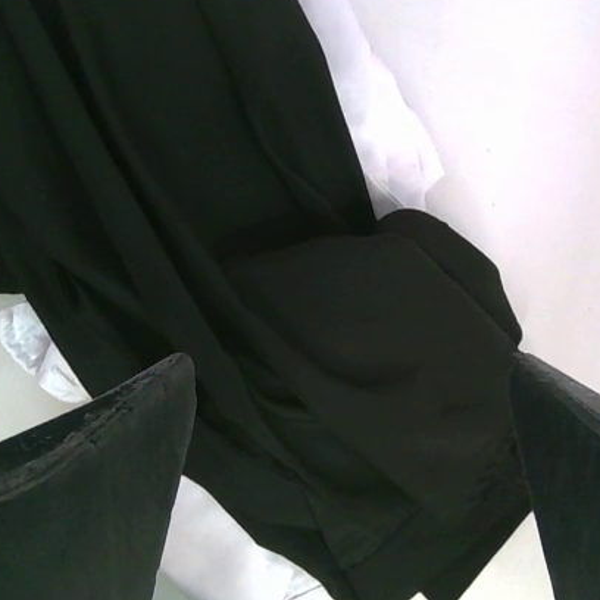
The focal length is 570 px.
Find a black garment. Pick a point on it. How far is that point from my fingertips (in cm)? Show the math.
Where the fingertips would meet: at (350, 368), depth ≈ 14.9 cm
Black garment: at (137, 97), depth ≈ 25.6 cm
Ahead = object depth − fingertip depth = 25.6 − 14.9 = 10.7 cm
Right of the fingertips ≈ -9.8 cm
Down from the fingertips ≈ -10.8 cm
Total distance = √(ahead² + right² + down²) = √(10.7² + (-9.8)² + (-10.8)²) = 18.1 cm
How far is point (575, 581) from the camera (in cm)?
10.5
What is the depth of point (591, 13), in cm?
42.1
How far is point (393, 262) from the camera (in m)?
0.28
